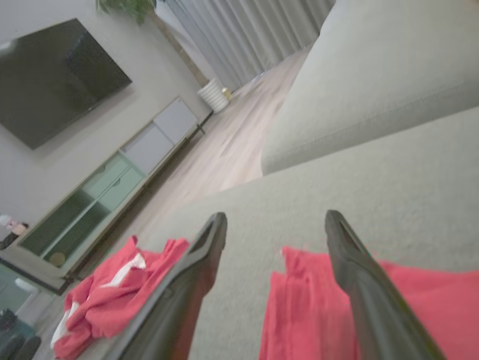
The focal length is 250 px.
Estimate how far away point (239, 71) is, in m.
3.805
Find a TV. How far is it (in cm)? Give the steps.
Location: (33, 80)
Edges: (12, 39), (71, 124)
Size in pixels = √((71 − 12)² + (124 − 39)²) = 103 px
Real size ≈ 78.2 cm
Depth = focal length × real size ÷ size in pixels = 250 × 78.2 ÷ 103 = 189.8 cm
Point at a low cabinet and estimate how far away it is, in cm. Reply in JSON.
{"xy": [118, 185], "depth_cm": 205.2}
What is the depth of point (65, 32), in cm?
216.4
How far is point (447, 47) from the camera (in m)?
0.424
